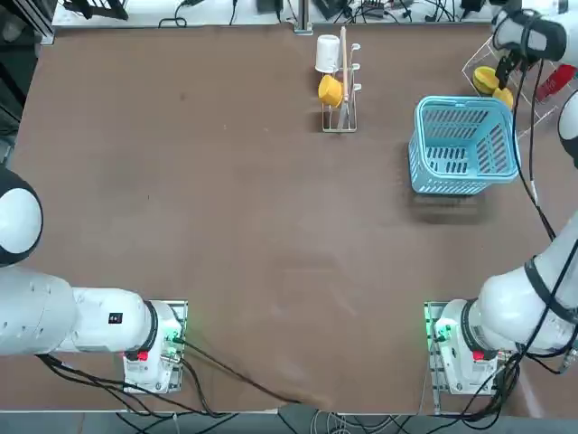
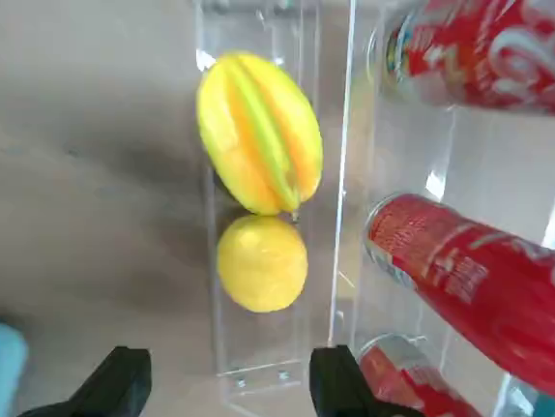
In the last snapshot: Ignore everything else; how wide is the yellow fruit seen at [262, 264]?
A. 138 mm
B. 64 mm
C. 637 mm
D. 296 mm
B
